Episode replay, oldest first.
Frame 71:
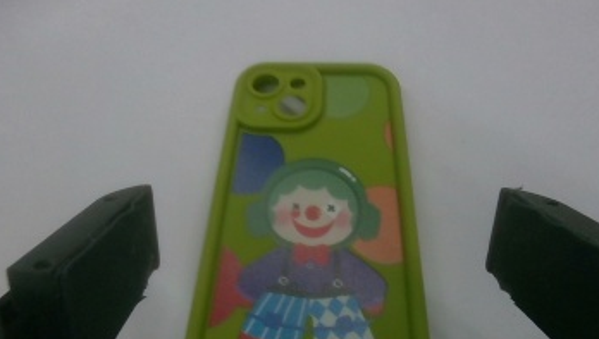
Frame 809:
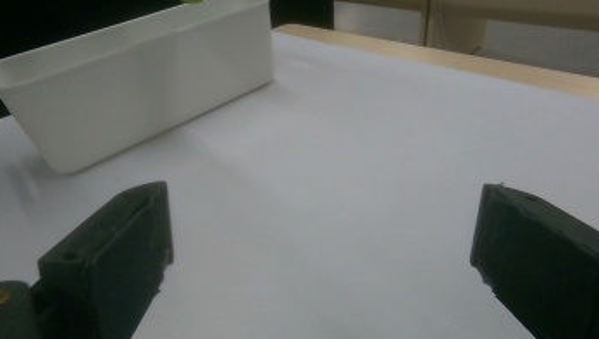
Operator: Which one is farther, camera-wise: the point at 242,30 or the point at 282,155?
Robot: the point at 242,30
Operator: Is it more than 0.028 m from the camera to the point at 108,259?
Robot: yes
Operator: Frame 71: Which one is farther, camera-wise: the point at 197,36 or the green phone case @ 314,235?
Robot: the point at 197,36
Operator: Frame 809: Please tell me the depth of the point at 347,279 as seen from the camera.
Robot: approx. 0.223 m
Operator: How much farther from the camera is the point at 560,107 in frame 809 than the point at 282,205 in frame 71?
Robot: 0.205 m
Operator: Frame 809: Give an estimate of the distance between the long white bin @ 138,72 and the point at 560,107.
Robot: approx. 0.387 m
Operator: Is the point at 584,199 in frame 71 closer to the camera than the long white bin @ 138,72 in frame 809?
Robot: yes
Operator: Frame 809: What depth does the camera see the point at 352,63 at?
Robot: approx. 0.479 m
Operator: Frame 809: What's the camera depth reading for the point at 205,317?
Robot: approx. 0.211 m
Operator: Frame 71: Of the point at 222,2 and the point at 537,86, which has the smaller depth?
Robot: the point at 537,86
